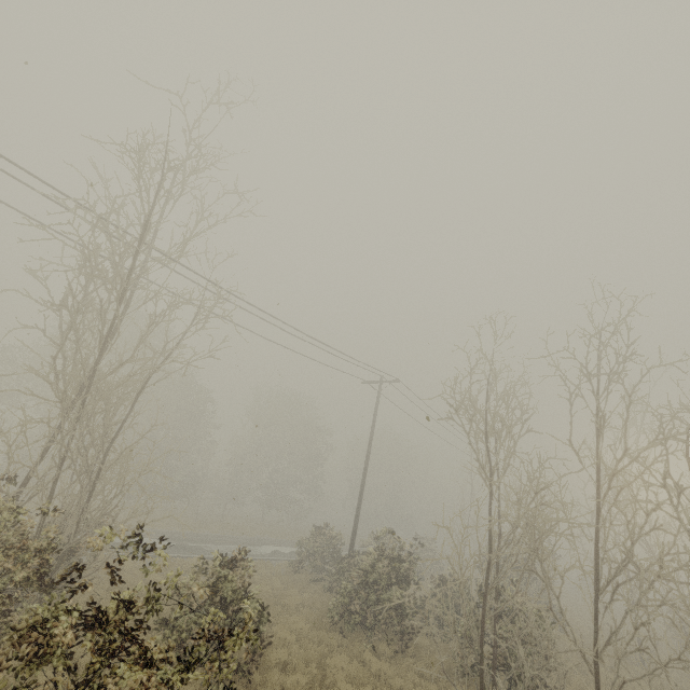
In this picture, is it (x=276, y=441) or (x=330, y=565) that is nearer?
(x=330, y=565)

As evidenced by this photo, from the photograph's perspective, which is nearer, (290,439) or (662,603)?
(662,603)

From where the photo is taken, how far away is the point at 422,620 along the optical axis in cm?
1573

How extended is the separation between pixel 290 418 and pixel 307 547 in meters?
22.8

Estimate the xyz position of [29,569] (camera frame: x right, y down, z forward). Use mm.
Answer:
(-5663, 4037, 6195)

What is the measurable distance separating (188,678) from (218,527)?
3042 cm

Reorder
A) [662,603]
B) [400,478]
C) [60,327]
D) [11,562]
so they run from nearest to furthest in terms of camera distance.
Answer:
[11,562], [662,603], [60,327], [400,478]

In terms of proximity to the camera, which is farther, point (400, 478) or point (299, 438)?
point (400, 478)

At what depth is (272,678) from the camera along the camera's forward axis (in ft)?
27.8

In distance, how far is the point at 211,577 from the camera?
970 cm

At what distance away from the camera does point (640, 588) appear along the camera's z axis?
22.4ft

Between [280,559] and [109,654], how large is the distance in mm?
22875

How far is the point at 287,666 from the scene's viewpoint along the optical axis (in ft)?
32.5

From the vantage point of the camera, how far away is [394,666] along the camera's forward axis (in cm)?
1128

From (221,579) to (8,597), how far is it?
468cm

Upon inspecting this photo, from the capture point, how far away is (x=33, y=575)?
20.5 ft

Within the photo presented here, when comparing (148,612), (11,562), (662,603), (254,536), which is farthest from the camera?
(254,536)

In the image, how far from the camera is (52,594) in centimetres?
395

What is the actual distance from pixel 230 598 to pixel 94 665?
5828 mm

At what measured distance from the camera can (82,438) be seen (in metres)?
10.6
